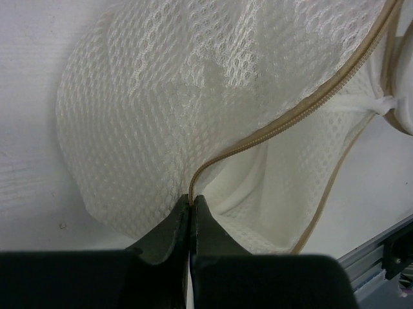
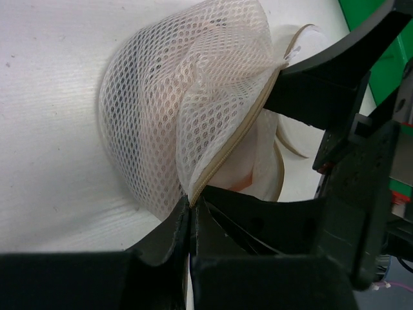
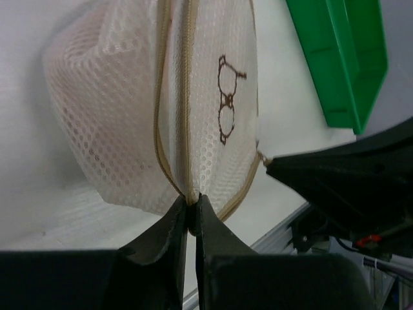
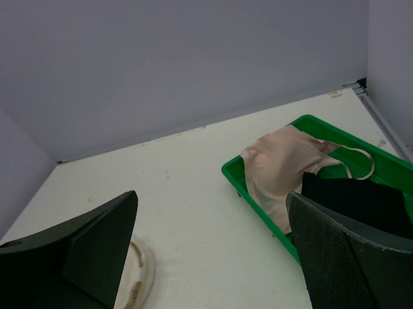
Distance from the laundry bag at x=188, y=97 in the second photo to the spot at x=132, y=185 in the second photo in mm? 81
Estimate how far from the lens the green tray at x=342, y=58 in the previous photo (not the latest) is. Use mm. 395
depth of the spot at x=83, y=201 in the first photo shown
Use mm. 155
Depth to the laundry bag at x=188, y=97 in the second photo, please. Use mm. 152
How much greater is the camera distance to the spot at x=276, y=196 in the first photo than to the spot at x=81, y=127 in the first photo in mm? 56
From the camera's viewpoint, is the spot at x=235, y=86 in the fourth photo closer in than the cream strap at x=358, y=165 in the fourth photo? No.
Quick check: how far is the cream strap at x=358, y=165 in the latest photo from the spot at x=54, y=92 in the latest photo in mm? 915
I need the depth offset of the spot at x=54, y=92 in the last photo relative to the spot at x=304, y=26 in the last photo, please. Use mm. 198
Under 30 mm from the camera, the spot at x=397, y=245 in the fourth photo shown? No.
